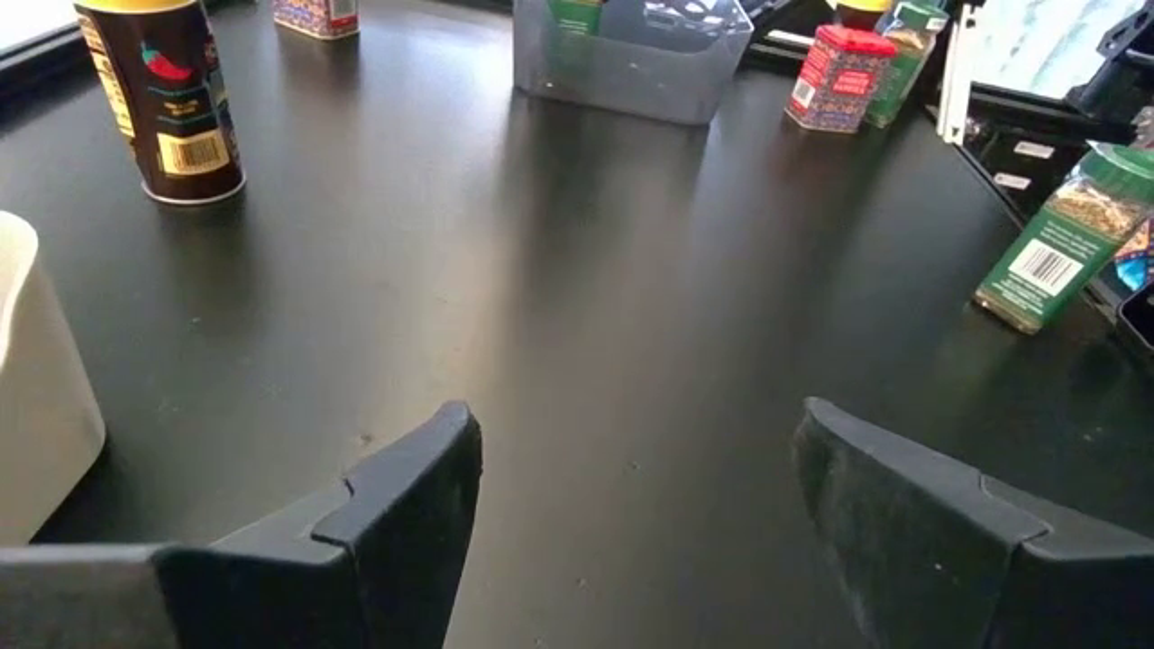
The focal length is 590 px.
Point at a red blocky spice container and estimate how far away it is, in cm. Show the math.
Pixel: (851, 53)
Edge pixels: (803, 65), (871, 93)
Apparent size = √((871 - 803)² + (93 - 65)²) = 74 px
Actual size ≈ 8.0 cm
Distance = focal length × actual size / apparent size = 590 × 8.0 / 74 = 63.8 cm
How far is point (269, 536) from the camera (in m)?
0.060
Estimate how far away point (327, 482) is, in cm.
24.2
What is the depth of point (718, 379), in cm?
32.8
